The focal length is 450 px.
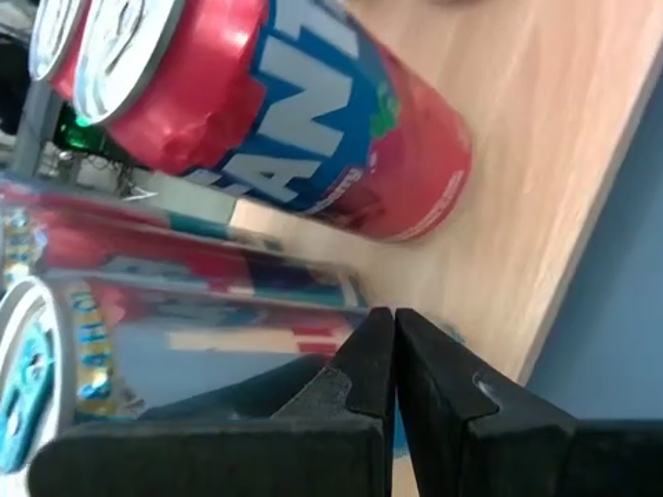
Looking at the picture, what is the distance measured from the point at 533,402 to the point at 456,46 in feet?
0.583

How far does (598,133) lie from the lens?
0.489 feet

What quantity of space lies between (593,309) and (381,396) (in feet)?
0.495

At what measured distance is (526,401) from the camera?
6.1 cm

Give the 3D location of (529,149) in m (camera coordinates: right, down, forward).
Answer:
(0.074, -0.037, 0.165)

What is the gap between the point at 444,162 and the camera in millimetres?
163

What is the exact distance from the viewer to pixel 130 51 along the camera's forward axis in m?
0.109

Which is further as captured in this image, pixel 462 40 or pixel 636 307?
pixel 462 40

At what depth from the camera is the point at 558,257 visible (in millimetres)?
150

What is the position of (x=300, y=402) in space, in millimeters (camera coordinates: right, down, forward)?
(-4, 22, 63)

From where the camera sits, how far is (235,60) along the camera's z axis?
101 mm

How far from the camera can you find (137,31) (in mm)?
108

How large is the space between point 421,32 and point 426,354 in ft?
0.601

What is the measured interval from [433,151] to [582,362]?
106 mm

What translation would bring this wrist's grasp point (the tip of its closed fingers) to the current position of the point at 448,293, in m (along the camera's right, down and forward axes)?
(0.032, -0.003, 0.067)

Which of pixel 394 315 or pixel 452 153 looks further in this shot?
pixel 452 153

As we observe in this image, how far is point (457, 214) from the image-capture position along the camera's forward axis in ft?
0.590

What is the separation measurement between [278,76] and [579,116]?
11.1 centimetres

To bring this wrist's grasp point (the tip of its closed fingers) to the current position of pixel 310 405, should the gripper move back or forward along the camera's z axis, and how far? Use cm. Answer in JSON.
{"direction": "back", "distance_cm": 4.7}

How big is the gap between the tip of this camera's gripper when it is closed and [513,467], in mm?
65

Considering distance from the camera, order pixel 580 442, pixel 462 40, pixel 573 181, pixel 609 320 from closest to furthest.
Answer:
pixel 580 442
pixel 573 181
pixel 609 320
pixel 462 40

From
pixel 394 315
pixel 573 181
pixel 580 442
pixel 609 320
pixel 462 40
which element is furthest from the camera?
pixel 462 40

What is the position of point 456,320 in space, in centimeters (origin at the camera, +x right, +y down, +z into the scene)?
(4.9, 2.8, 17.2)

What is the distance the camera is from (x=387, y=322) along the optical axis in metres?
0.095

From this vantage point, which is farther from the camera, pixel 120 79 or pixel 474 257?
pixel 474 257

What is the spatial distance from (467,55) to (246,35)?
4.92 inches

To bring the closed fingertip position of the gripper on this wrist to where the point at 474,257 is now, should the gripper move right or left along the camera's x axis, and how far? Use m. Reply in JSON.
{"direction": "right", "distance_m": 0.041}
